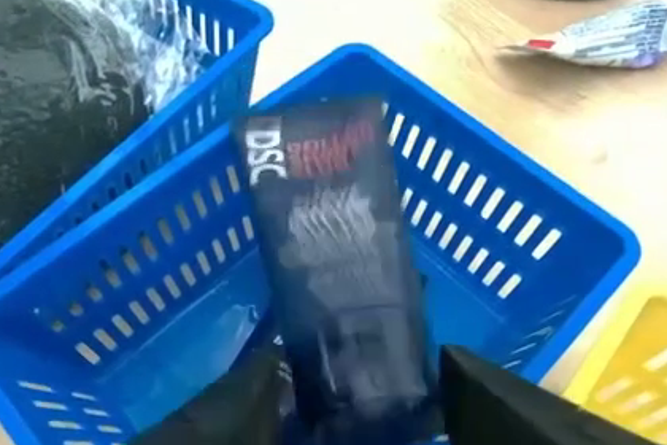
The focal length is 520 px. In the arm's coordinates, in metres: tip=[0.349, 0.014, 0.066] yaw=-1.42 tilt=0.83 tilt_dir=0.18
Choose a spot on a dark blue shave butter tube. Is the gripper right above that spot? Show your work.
Dark blue shave butter tube: at (334, 243)
Where the gripper would land: (356, 369)
Offset right in the picture ≈ -0.004 m
Offset up in the picture ≈ 0.029 m
Picture right, in the arm's axes = (cos(yaw), sin(yaw)) = (cos(-1.42), sin(-1.42)) = (0.150, -0.989)
Picture up, in the arm's axes = (-sin(yaw), cos(yaw)) = (0.989, 0.150)
Move = offset right × picture right + offset up × picture up = -0.004 × (0.150, -0.989) + 0.029 × (0.989, 0.150) = (0.028, 0.008) m
New position = tip + move = (0.349, 0.014) + (0.028, 0.008) = (0.377, 0.022) m
Length of the move = √(0.028² + 0.008²) = 0.029 m
Lined up (within 0.02 m)? 0.029 ≥ 0.02, so no
